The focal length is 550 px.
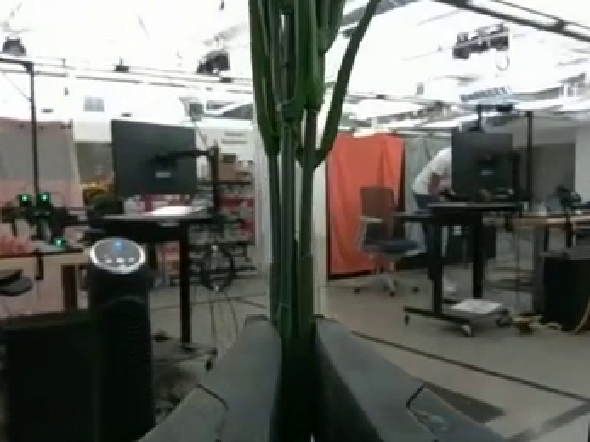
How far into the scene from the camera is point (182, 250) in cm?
328.5

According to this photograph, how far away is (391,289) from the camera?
17.264 ft

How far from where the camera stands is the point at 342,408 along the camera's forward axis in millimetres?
80

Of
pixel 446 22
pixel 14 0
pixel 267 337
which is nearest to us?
pixel 267 337

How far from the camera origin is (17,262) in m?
2.31

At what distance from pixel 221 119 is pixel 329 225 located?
1.52 metres

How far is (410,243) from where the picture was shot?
495.4 centimetres

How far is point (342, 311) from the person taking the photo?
4729 millimetres

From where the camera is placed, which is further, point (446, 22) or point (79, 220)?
point (446, 22)

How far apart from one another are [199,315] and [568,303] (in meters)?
2.71

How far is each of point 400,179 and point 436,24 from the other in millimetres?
1436

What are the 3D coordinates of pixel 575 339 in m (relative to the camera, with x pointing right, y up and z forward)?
(1.921, -0.818, 3.933)

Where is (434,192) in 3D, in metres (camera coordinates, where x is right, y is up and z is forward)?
(1.045, 0.209, 4.313)

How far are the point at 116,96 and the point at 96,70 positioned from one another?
0.27 meters

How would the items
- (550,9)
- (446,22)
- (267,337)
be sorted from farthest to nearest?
(446,22)
(550,9)
(267,337)

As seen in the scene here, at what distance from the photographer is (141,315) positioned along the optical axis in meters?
1.11

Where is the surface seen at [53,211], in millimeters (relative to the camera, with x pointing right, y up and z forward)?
(-1262, 50, 2774)

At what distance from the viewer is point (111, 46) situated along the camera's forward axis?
4713 mm

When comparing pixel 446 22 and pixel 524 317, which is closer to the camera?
pixel 524 317

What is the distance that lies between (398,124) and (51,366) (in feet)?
13.55

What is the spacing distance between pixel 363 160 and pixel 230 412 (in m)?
5.59

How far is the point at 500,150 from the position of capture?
4182mm
